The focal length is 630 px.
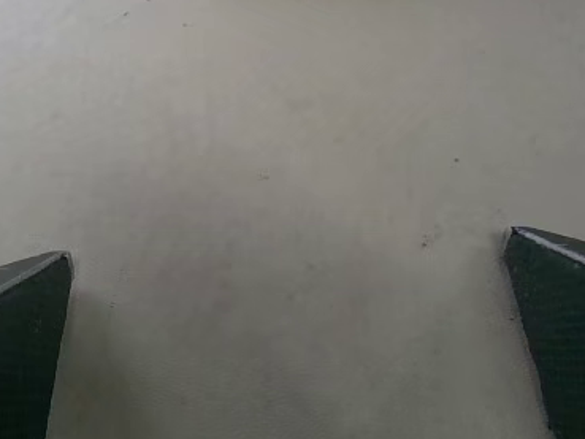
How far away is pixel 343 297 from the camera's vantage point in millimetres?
103

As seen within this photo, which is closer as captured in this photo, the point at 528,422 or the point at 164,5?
the point at 528,422

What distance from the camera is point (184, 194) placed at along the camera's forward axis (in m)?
0.114

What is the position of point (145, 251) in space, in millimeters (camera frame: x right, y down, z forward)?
(-26, 6, 108)

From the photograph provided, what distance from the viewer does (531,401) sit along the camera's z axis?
0.094 metres

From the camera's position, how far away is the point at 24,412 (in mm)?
75

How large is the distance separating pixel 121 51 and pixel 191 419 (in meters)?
0.083

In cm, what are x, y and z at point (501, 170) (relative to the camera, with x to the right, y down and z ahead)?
(3.7, -0.9, 11.6)

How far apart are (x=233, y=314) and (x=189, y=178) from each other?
1.16 inches

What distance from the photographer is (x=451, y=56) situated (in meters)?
0.131

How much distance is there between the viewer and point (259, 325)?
10.0 cm

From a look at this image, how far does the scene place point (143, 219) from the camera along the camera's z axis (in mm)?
112

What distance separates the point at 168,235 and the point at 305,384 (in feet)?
0.118

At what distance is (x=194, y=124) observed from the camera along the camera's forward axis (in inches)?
4.86

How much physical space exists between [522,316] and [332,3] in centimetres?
8.0

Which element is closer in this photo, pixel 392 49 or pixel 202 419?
pixel 202 419

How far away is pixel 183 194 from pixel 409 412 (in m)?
0.054

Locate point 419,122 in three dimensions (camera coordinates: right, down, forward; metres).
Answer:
(0.024, -0.018, 0.122)

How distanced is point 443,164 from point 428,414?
4.6 centimetres

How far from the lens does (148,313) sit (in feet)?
0.333
